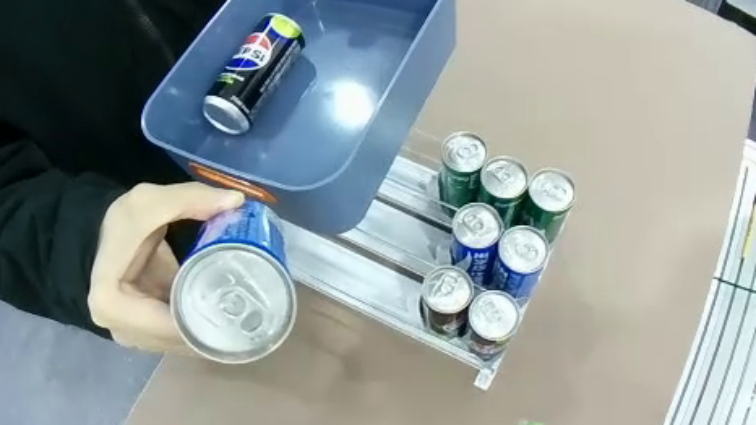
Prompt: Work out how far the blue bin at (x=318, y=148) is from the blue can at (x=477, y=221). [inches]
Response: About 7.2 inches.

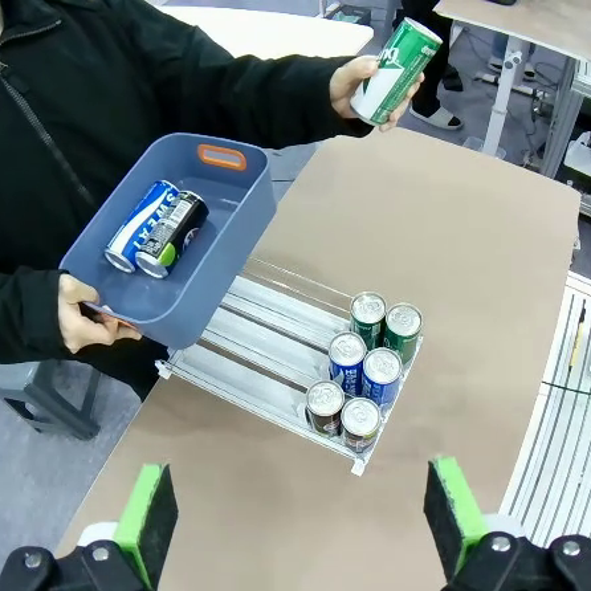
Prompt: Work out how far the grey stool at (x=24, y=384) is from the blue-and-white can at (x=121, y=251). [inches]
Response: About 40.7 inches.

